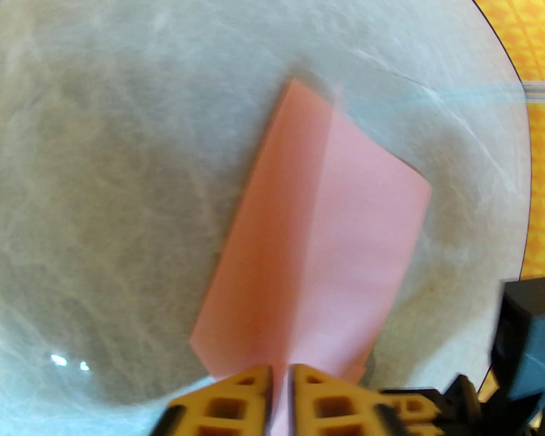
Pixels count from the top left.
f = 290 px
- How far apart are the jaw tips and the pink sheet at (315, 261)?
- About 4.3 cm.
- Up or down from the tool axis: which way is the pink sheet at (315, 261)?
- Up.
